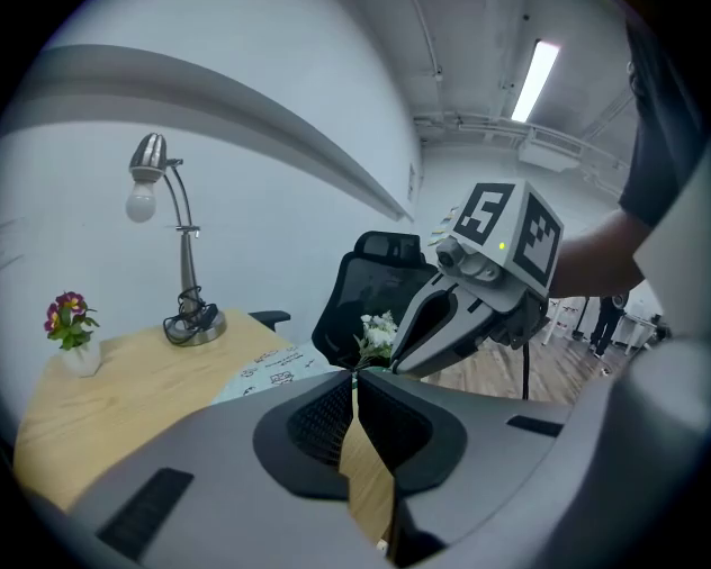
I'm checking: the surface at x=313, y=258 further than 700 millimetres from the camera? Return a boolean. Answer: true
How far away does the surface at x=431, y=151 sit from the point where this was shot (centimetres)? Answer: Somewhere near 268.9 centimetres.
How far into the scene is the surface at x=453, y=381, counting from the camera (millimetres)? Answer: Its depth is about 1106 millimetres.
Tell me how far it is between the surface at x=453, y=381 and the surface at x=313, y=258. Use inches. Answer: About 55.4 inches.
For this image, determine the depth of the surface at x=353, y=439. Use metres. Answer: 0.164 metres.
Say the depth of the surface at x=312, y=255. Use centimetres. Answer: Depth: 106.6 centimetres.
